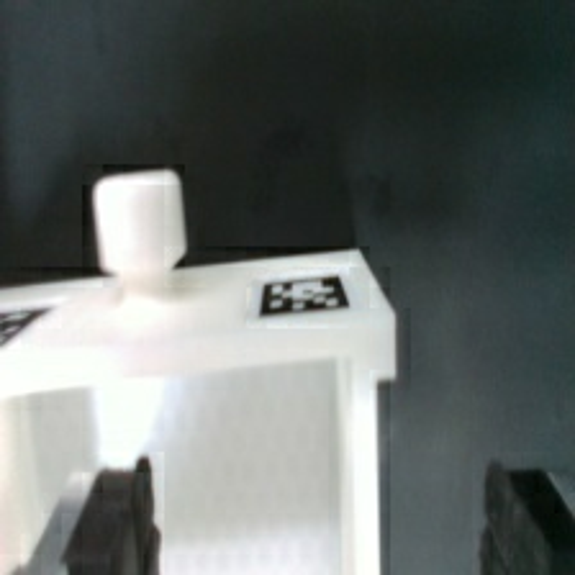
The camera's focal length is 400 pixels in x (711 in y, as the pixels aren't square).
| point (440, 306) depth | 125 mm |
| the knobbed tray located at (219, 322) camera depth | 87 mm |
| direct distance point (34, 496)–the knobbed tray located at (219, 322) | 86 mm |
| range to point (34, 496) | 130 mm |
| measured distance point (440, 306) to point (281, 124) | 58 mm |
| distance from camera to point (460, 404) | 130 mm |
